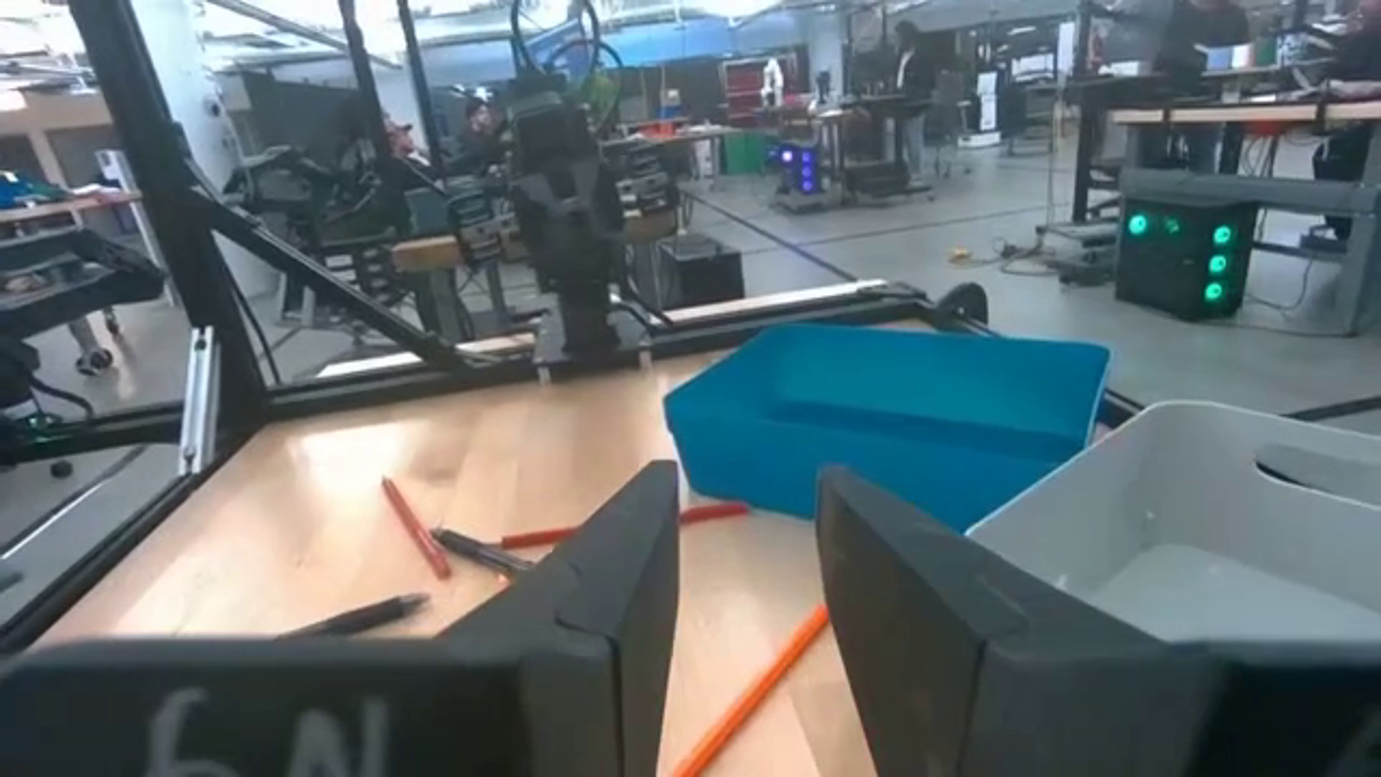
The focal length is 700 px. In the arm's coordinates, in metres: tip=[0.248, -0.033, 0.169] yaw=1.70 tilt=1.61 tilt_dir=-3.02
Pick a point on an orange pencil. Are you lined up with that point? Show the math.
Orange pencil: pixel (726, 726)
Going straight down, the gripper lands: below the image
Gap right in the image ≈ -0.015 m
Gap up in the image ≈ 0.137 m
Image right, in the arm's axes = (cos(yaw), sin(yaw)) = (cos(1.70), sin(1.70)) = (-0.129, 0.992)
Image up, in the arm's axes = (-sin(yaw), cos(yaw)) = (-0.992, -0.129)
Move = gap right · image right + gap up · image up = -0.015 · (-0.129, 0.992) + 0.137 · (-0.992, -0.129) = (-0.134, -0.033) m
Goal = tip + move = (0.248, -0.033) + (-0.134, -0.033) = (0.114, -0.066) m
Length of the move = √((-0.134)² + (-0.033)²) = 0.138 m
Lined up (within 0.02 m)? 0.138 ≥ 0.02, so no
